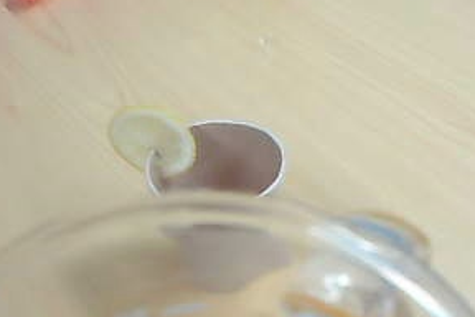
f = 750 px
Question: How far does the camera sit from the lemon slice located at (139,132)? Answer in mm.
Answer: Roughly 404 mm

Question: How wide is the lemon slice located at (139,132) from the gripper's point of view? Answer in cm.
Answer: Roughly 4.9 cm

